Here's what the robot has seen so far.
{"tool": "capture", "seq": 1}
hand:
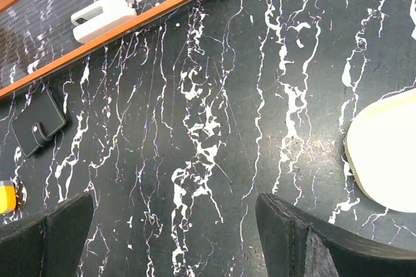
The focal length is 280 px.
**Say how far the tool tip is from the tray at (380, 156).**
0.238 m.

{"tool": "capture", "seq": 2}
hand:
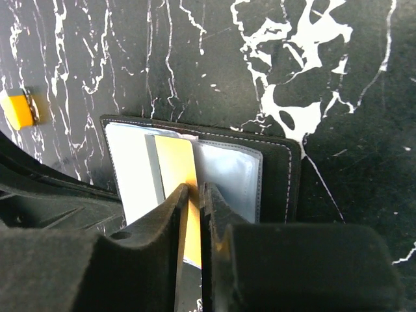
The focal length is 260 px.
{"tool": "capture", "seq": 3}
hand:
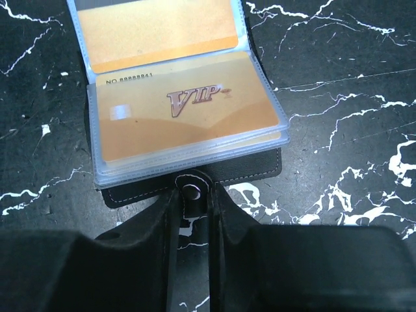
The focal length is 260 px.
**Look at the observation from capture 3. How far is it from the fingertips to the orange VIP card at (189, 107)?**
Looks like 0.047 m.

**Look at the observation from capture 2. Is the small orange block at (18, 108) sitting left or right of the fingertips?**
Going by the photo, left.

